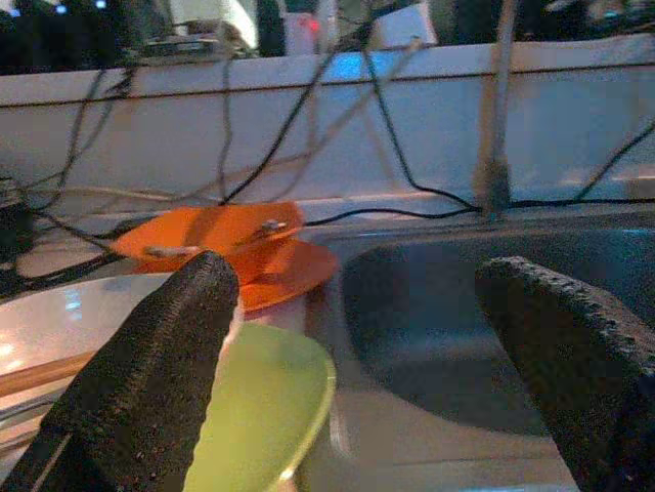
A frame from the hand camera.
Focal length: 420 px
In this image, the depth of the spot at (542, 396) is roughly 0.08 m.
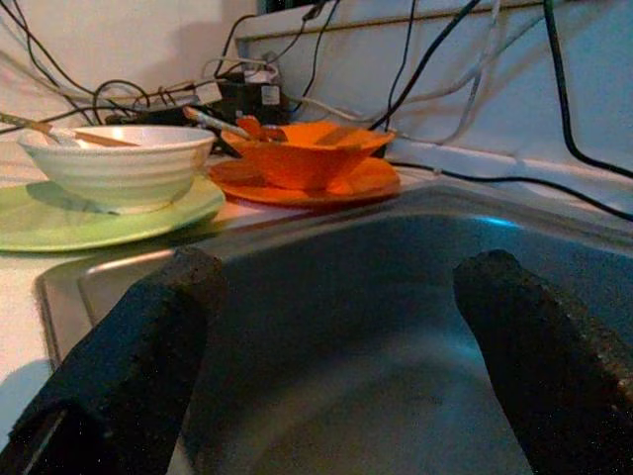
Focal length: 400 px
In this image, the depth of the spot at (606, 149) is roughly 0.38 m.
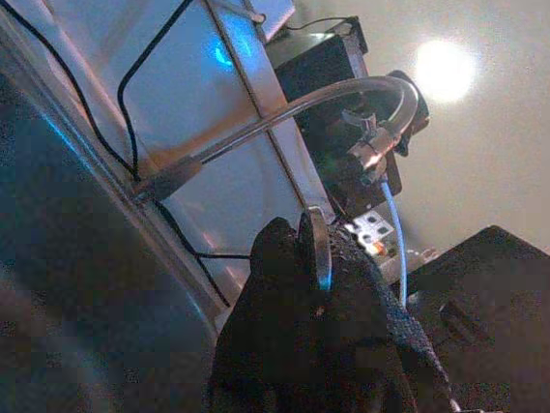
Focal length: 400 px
In this image, the depth of the spot at (13, 97) is roughly 0.35 m.
